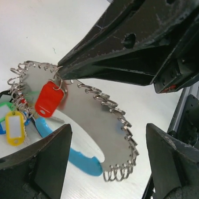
fingertip-to-red tag near (49,98) distance	3 inches
